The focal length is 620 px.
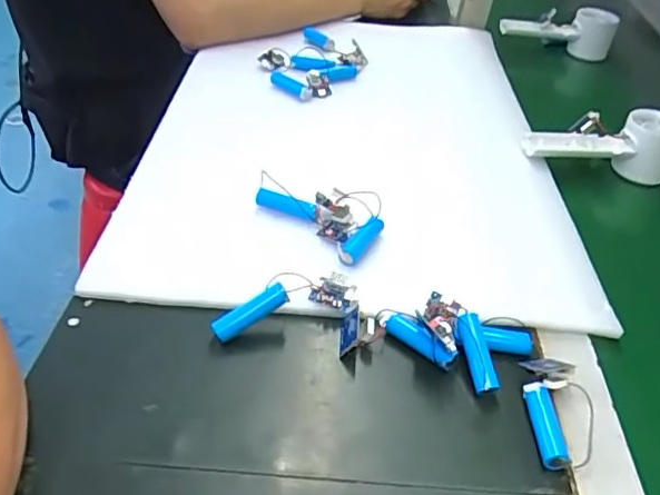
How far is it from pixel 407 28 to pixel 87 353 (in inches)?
24.99

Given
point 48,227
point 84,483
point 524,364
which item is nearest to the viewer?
point 84,483

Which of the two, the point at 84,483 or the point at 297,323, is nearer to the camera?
the point at 84,483

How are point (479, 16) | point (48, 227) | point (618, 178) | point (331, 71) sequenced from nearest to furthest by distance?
point (618, 178) < point (331, 71) < point (479, 16) < point (48, 227)

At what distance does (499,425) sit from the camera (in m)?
0.359

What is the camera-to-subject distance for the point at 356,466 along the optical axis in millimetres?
332

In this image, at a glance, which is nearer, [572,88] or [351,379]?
[351,379]

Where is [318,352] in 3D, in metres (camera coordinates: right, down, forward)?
(-0.007, 0.066, 0.392)

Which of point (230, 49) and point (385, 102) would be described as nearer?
point (230, 49)

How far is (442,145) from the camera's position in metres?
1.026

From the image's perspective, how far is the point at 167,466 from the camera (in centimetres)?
32.5

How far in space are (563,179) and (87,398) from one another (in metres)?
0.478

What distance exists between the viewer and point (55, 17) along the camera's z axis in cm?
87.8

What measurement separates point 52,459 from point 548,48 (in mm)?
848

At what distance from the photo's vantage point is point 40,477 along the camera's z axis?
0.317m

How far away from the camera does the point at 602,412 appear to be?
1.204 ft

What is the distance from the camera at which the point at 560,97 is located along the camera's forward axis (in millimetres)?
985

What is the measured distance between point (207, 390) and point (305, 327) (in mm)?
82

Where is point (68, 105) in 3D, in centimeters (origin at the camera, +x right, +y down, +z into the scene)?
(-39.6, -21.7, 97.2)

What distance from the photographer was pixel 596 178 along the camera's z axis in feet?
2.039

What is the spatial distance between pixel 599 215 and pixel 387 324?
350 mm

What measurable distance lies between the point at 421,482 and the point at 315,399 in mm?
75

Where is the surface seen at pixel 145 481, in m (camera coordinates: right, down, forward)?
(-0.092, 0.117, 0.318)
